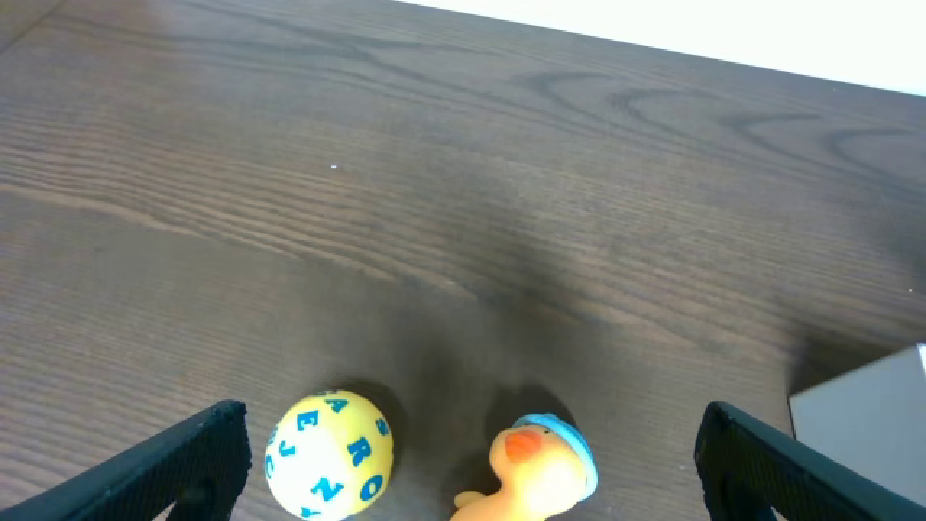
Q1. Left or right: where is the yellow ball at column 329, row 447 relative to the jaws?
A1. Left, I think.

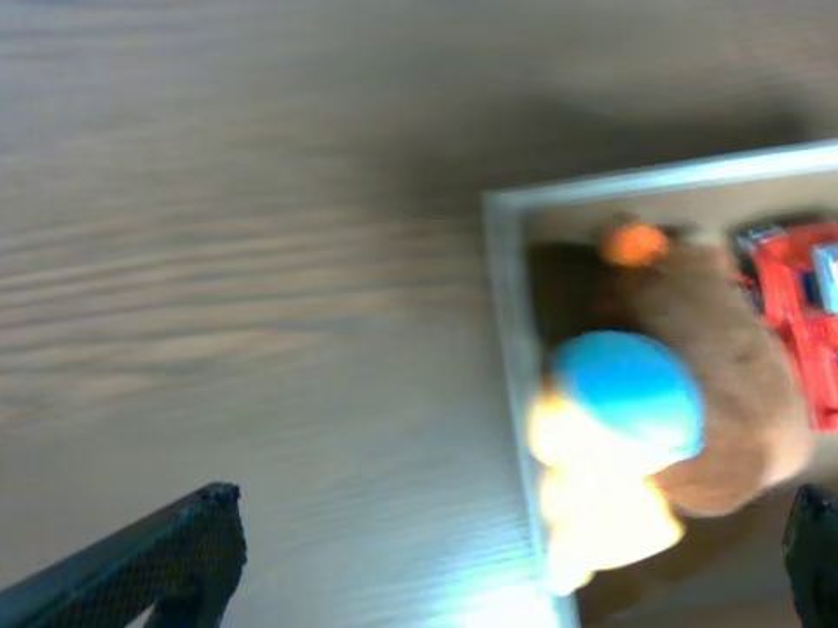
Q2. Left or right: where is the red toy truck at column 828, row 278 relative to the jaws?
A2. Right, I think.

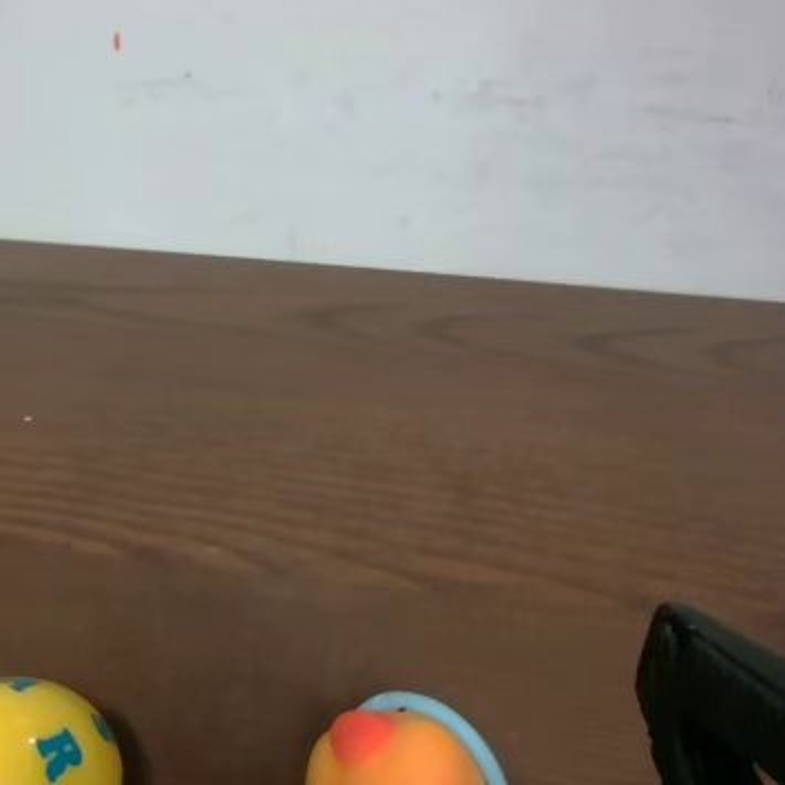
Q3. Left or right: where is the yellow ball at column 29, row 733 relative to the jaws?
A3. Left, I think.

